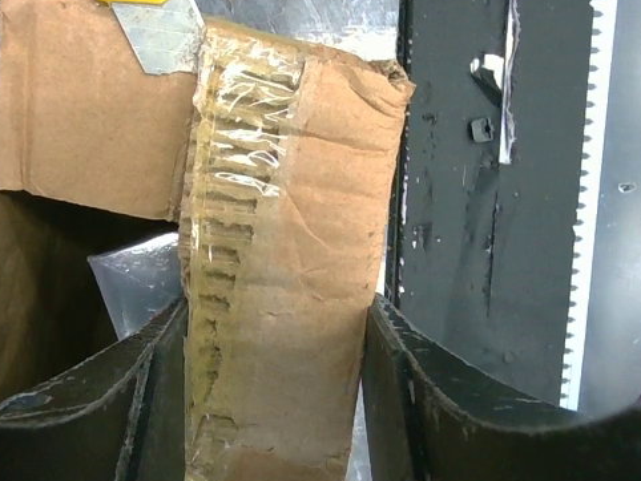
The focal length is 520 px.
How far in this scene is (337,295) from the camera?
0.424 feet

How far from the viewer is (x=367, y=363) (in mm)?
126

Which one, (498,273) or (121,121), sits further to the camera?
(498,273)

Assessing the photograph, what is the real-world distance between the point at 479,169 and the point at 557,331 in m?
0.124

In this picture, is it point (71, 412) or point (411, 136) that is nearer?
point (71, 412)

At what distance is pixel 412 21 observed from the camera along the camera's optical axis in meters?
0.327

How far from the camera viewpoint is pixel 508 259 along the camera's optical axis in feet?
1.157

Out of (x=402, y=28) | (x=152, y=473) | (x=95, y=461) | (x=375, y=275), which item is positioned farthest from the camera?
(x=402, y=28)

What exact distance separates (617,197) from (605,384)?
0.130m

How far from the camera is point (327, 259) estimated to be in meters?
0.127

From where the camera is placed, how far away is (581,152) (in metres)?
0.345

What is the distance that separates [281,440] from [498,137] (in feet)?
0.882

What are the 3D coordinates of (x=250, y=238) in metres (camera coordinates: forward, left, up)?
(0.124, 0.017, 0.000)

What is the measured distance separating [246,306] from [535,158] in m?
0.275

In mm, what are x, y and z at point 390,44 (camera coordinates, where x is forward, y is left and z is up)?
(330, -43, 123)

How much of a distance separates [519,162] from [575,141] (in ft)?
0.125

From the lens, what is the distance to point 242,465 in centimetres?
13.2

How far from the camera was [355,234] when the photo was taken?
0.128m

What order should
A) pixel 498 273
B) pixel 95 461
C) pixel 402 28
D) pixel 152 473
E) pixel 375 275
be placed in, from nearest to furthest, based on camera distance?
pixel 95 461 < pixel 152 473 < pixel 375 275 < pixel 402 28 < pixel 498 273

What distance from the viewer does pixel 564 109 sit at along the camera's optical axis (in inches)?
13.37

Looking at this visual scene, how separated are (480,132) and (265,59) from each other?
0.810ft

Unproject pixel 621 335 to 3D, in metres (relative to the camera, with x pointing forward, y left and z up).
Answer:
(0.366, -0.204, -0.065)

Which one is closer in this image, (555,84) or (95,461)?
(95,461)
